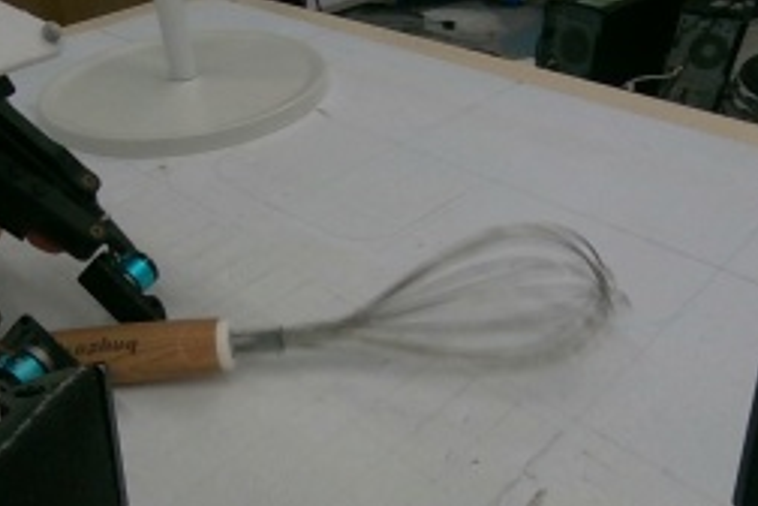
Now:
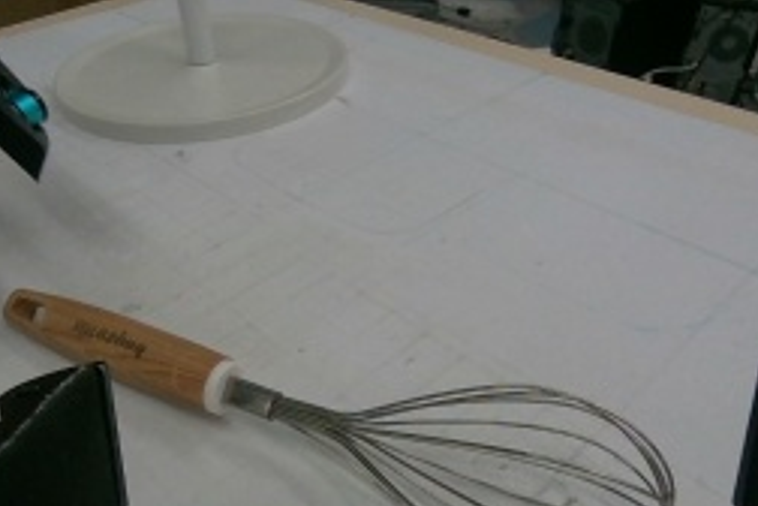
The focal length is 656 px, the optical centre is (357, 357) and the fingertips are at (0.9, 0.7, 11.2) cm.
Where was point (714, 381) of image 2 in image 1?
[681, 375]
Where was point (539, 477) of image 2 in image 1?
[511, 470]
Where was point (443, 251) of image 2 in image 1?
[419, 255]
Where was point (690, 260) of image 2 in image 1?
[659, 259]
